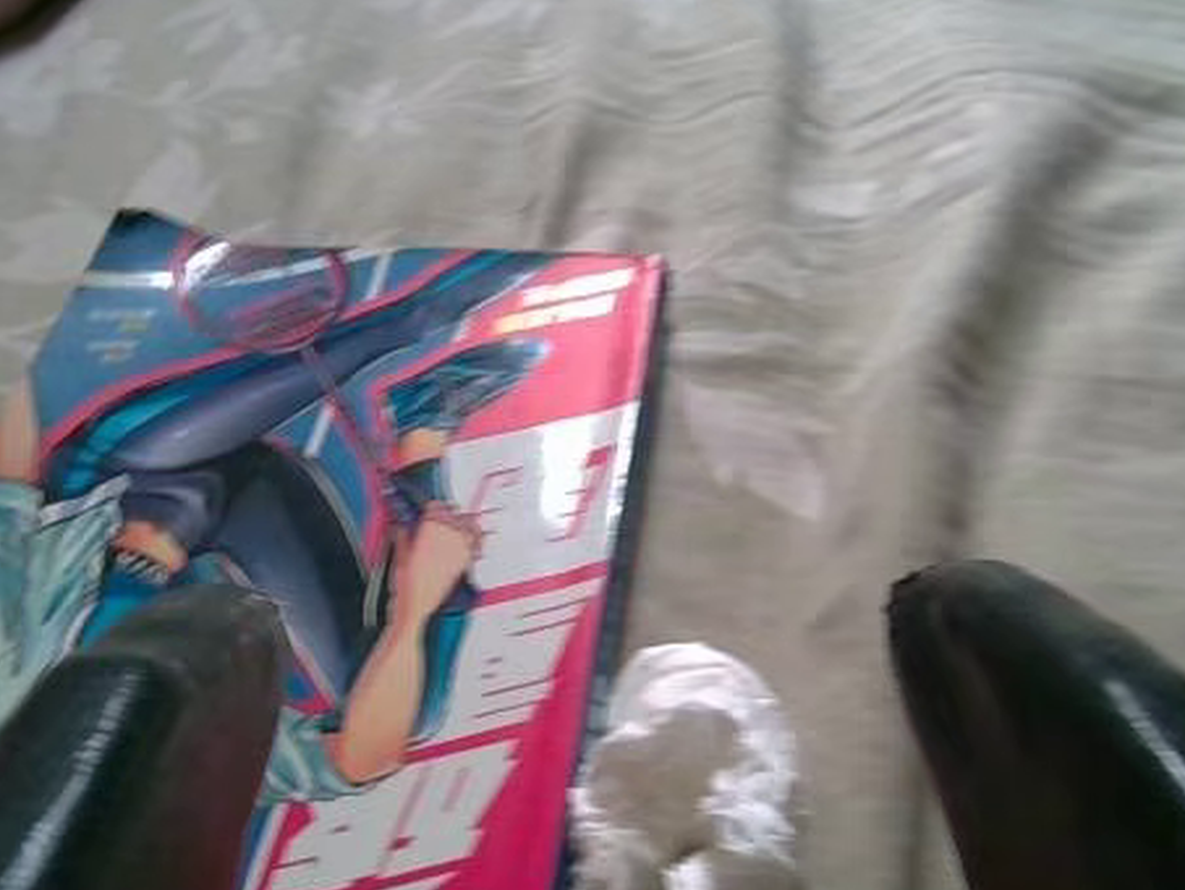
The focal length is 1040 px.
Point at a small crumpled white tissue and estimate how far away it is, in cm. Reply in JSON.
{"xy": [691, 833], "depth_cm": 15.5}
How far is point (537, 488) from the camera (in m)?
0.205
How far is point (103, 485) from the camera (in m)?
0.214
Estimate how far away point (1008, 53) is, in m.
0.300
